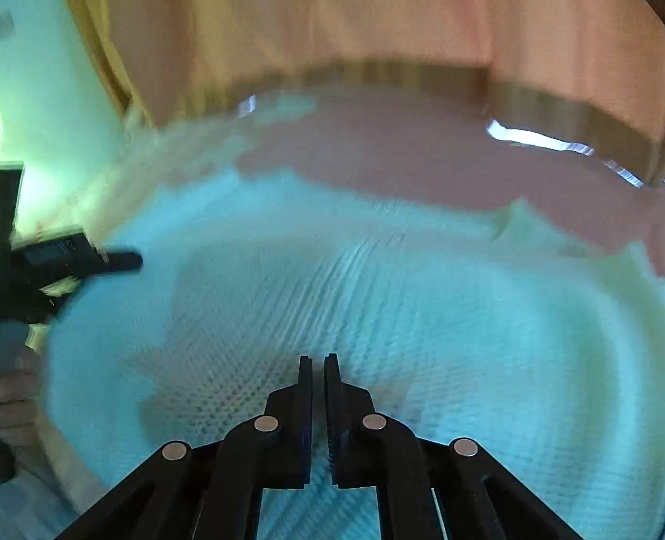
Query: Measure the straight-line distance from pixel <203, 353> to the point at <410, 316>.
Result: 11.1cm.
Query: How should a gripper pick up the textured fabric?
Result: Pinch a raised fold and lift gently.
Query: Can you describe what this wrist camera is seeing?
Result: A black two-fingered gripper points toward a rumpled, light blue-green textured fabric spread over a brownish surface. Orange-tan material hangs across the top of the view, and another dark device and part of a hand show at the left edge.
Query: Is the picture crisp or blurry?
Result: Rather soft and blurry.
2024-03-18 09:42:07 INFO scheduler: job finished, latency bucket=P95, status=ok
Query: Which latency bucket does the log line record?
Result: The log line records the latency bucket as P95.
